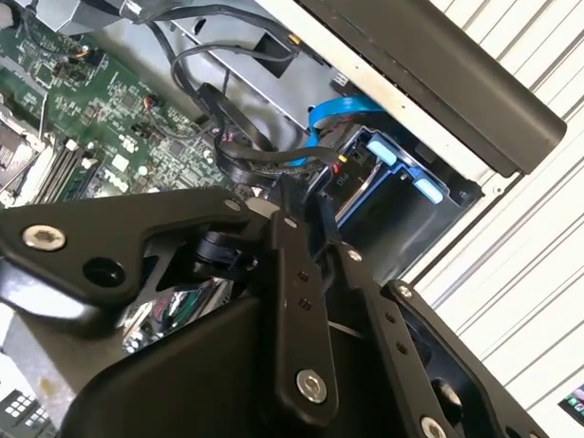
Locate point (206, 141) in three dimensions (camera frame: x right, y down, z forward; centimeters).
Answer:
(-7.7, -7.0, 33.6)

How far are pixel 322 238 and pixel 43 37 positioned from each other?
1.137 ft

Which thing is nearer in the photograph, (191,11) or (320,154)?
(320,154)

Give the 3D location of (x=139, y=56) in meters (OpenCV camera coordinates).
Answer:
(-0.139, -0.147, 0.337)

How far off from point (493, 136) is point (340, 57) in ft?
0.259

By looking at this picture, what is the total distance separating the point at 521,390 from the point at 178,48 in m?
0.480

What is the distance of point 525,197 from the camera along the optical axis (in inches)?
13.40

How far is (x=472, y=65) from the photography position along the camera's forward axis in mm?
168

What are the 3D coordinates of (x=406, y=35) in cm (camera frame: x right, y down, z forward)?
(5.1, -8.1, 16.6)

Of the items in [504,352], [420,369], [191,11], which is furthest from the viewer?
[504,352]

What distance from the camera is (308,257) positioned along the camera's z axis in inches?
4.18

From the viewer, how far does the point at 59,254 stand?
67 mm

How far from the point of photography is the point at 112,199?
0.089 metres

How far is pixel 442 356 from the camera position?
10.1 cm

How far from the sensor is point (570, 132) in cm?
31.9

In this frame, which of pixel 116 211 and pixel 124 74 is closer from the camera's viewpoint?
pixel 116 211

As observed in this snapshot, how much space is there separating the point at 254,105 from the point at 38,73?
7.91 inches

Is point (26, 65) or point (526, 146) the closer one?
point (526, 146)

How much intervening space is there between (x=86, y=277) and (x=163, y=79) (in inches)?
12.38

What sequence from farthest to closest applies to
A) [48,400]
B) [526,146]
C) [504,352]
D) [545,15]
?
[504,352], [545,15], [526,146], [48,400]

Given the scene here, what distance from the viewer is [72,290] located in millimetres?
63

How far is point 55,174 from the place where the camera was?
1.150ft

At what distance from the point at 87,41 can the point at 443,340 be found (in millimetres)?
368
